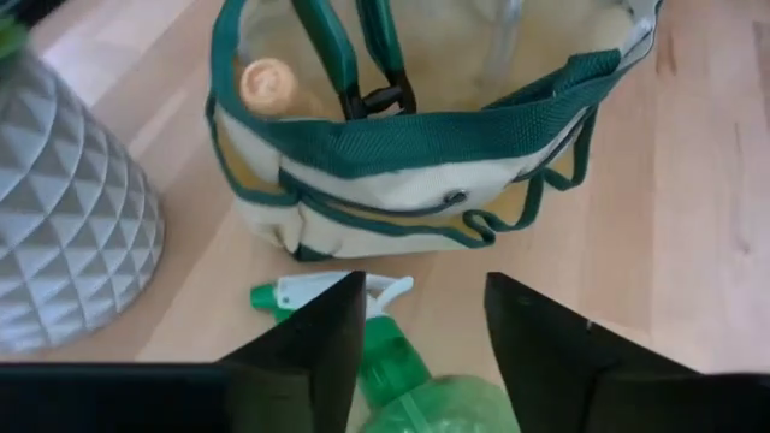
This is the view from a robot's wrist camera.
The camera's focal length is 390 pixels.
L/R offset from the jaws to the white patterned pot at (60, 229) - 0.15 m left
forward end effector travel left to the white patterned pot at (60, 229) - 0.06 m
